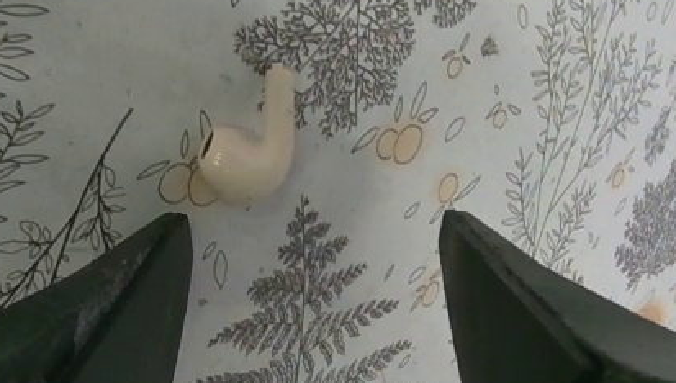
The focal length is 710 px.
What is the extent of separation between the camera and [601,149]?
0.255 m

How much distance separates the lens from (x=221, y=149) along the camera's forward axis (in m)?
0.152

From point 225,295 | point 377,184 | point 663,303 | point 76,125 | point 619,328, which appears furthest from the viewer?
point 663,303

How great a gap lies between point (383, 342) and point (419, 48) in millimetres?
86

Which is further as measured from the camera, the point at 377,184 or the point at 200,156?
the point at 377,184

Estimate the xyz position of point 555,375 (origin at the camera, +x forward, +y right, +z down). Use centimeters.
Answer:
(8.0, 2.4, 2.0)

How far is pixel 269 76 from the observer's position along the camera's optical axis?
152 millimetres

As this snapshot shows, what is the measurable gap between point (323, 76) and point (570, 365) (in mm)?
102

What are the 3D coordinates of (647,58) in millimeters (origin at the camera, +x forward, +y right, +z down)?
(254, 111, -48)

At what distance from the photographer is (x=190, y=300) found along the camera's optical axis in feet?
0.527

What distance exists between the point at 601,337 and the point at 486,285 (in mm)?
29

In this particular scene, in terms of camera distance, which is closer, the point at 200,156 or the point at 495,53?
the point at 200,156

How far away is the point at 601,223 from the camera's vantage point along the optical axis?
27.2 cm

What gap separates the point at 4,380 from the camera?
0.066 m

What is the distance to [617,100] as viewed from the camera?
251 mm

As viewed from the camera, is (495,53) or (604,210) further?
(604,210)

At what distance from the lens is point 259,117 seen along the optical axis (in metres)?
0.156

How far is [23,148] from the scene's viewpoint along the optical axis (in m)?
0.125

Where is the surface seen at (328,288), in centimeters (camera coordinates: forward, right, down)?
(18.8, -0.3, 2.5)

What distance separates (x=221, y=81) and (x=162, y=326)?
52mm

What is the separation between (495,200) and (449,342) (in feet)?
0.159

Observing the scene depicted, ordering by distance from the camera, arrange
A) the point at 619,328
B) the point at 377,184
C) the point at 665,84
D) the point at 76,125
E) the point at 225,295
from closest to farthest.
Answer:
the point at 619,328
the point at 76,125
the point at 225,295
the point at 377,184
the point at 665,84

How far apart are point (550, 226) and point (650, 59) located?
0.236 feet
